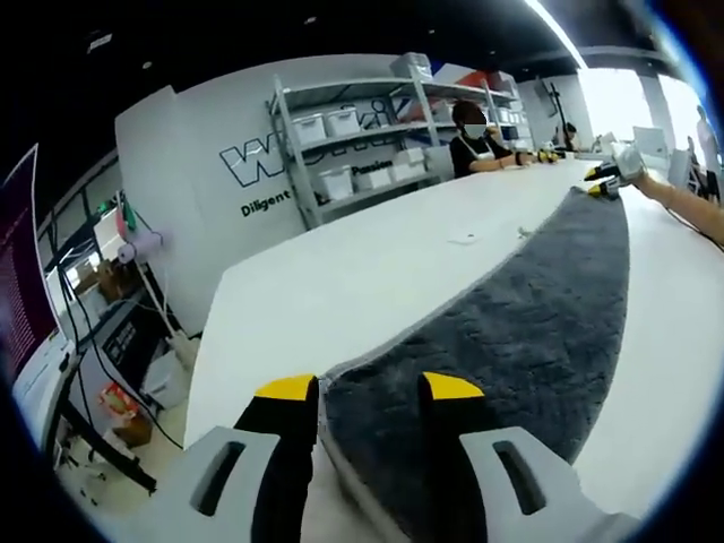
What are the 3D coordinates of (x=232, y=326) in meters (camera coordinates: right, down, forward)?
(-0.215, 0.090, 0.336)

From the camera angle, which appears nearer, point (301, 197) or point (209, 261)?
point (209, 261)

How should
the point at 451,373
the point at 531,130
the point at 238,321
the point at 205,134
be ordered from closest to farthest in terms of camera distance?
the point at 451,373 → the point at 238,321 → the point at 205,134 → the point at 531,130

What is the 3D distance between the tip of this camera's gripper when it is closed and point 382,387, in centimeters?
4.1

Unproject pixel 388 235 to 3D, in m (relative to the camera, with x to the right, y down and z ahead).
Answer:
(0.050, -0.077, 0.523)

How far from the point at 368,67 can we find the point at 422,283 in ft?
11.063

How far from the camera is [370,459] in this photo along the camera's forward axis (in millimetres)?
100

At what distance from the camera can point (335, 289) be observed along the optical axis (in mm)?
356

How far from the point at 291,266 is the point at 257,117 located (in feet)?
7.656

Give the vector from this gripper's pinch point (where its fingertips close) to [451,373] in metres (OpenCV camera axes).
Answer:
(0.061, 0.019, 0.020)

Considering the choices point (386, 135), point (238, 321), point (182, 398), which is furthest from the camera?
point (386, 135)

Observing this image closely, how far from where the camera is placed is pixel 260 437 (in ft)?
0.205

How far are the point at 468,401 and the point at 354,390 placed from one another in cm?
9.0

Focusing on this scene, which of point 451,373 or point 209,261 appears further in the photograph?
point 209,261

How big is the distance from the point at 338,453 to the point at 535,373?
5.20 inches

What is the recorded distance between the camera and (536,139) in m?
3.733

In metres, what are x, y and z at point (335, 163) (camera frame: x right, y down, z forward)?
(-0.342, -1.199, 2.482)

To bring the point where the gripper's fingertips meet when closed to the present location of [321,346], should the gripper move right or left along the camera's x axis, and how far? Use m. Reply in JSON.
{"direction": "left", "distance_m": 0.044}

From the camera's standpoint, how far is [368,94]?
2.269 meters

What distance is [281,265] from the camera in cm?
56.2

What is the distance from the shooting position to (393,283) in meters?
0.322

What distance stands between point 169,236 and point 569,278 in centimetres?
258.1

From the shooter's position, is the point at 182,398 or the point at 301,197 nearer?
the point at 182,398

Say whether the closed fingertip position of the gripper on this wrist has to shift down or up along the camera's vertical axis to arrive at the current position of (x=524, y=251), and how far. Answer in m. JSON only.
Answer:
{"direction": "up", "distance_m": 0.075}

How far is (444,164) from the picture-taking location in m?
1.627

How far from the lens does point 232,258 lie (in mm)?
2141

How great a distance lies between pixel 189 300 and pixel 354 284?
2353mm
